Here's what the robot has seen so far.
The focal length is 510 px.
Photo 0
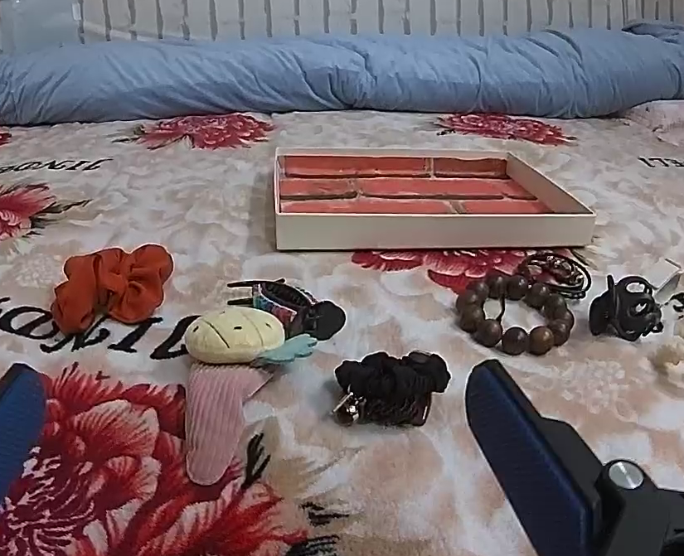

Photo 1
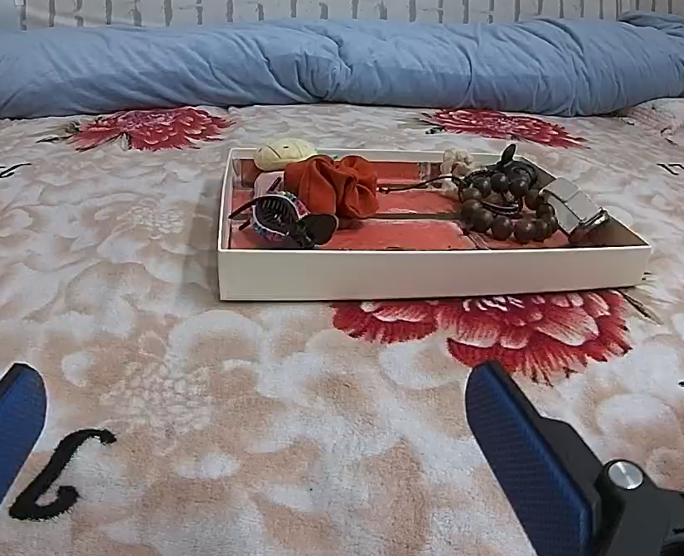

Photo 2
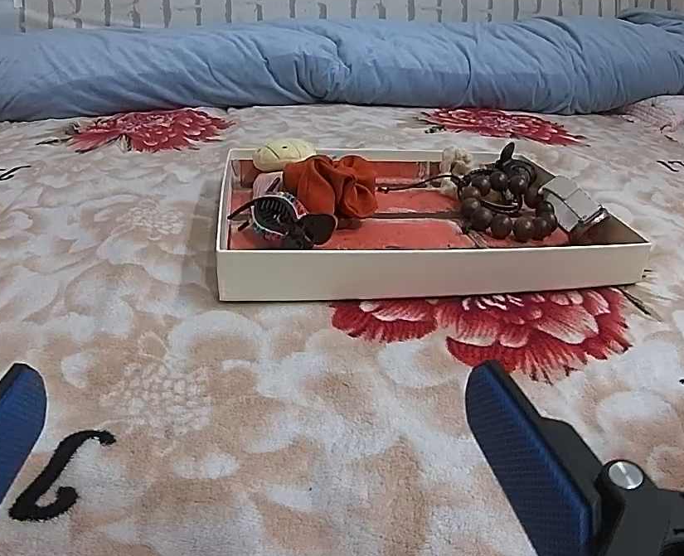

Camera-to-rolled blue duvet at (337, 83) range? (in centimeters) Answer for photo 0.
101.1 cm
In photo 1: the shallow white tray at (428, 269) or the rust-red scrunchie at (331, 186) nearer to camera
the shallow white tray
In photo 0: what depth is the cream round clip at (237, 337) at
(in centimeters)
28.3 cm
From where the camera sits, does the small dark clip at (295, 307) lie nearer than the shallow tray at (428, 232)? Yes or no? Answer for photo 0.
yes
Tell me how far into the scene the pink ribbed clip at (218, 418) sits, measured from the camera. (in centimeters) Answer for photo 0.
25.2 cm
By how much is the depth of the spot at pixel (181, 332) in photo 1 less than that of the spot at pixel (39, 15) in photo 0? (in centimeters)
89.8 cm
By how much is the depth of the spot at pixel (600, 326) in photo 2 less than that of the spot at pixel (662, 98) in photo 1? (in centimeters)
60.8 cm
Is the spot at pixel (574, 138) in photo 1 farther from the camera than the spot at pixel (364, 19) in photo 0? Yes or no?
no
